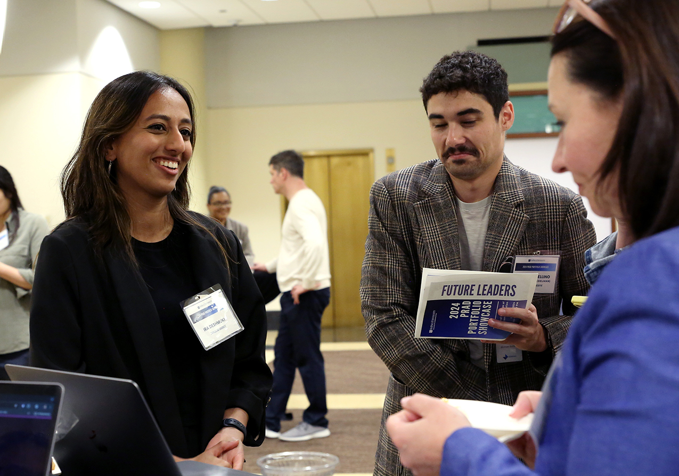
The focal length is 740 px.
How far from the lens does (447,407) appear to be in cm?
88

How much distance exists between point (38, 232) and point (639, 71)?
401 centimetres

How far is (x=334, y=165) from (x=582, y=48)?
9549 millimetres

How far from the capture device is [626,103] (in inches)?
29.3

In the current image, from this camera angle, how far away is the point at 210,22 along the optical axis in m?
9.78

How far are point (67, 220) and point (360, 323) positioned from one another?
28.4ft

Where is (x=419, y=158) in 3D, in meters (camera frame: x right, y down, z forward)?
(1.09, -1.08, 10.05)

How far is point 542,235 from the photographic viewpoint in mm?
1830

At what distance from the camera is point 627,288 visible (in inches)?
27.0

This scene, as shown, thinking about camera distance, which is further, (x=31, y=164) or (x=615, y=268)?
(x=31, y=164)

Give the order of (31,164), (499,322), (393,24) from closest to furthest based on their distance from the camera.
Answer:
(499,322) → (31,164) → (393,24)

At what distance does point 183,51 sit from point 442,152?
8781 millimetres

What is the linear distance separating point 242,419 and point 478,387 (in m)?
0.58

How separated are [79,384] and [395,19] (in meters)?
9.50

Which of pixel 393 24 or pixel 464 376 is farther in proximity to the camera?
pixel 393 24

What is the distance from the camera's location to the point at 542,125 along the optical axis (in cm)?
887

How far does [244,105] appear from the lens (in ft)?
34.3

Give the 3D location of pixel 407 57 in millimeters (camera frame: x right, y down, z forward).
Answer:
(916, -2434, 10029)

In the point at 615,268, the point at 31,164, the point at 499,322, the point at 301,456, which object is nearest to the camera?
the point at 615,268

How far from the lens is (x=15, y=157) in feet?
25.7

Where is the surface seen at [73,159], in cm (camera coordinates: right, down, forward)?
(-67, -20, 190)

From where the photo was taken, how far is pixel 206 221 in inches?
77.8

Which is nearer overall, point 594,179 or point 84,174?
point 594,179
